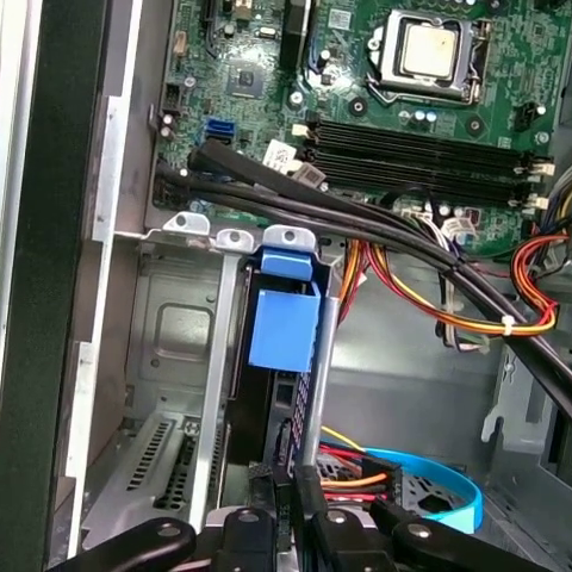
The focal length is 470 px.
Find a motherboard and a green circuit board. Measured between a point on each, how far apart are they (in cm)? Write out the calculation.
Motherboard: at (418, 98), depth ≈ 29.3 cm
Green circuit board: at (528, 50), depth ≈ 29.5 cm
Gap in the image plane ≈ 7.7 cm
Depth gap = 29.5 - 29.3 = 0.2 cm
Straight-line distance = √(gap in the image plane² + depth gap²) = √(7.7² + 0.2²) = 7.7 cm
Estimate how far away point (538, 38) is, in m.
0.29
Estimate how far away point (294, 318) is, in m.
0.16
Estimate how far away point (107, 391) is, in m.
0.26
